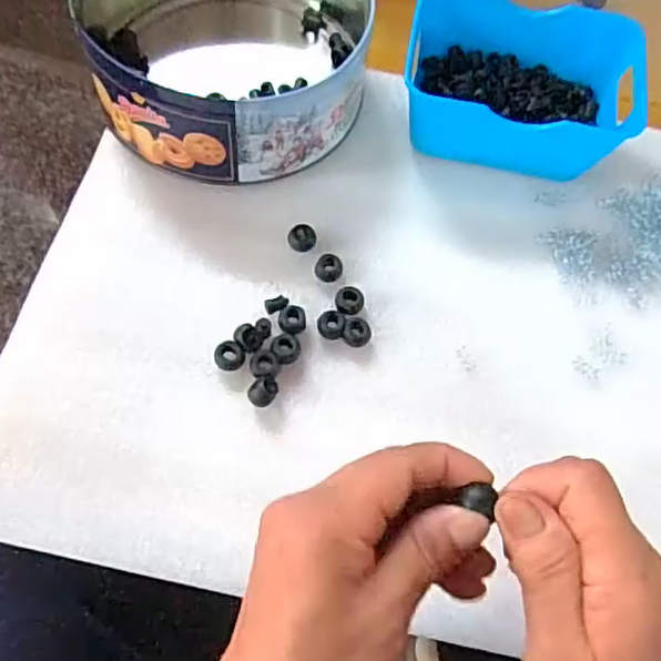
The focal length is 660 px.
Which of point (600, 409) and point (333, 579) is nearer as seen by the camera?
point (333, 579)

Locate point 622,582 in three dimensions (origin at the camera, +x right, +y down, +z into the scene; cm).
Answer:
(9.7, 8.4, 22.0)

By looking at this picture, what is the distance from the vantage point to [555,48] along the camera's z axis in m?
0.46

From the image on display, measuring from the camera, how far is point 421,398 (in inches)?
15.61

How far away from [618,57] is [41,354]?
41.5 cm

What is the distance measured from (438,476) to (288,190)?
256mm

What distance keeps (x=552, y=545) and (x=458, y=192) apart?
28.2cm

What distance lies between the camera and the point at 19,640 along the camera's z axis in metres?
0.42

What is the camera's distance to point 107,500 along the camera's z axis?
0.36 meters

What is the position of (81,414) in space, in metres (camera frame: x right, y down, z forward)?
(-0.140, 0.047, 0.371)

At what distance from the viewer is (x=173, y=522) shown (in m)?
0.36

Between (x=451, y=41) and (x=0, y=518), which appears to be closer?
(x=0, y=518)

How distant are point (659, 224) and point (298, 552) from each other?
353 mm

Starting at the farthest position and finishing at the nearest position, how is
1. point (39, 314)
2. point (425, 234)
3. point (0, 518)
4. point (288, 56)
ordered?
point (288, 56) > point (425, 234) > point (39, 314) > point (0, 518)

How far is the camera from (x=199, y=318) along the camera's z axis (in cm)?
40.6

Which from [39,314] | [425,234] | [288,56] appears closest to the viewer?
[39,314]

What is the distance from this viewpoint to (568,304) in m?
0.42

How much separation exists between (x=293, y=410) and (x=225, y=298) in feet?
0.28

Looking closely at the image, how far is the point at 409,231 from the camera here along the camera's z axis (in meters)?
0.44

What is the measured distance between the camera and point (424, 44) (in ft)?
1.58

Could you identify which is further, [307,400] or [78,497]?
[307,400]

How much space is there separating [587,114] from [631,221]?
0.08 metres

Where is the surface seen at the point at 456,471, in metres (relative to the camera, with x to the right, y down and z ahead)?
(0.048, 0.054, 0.251)
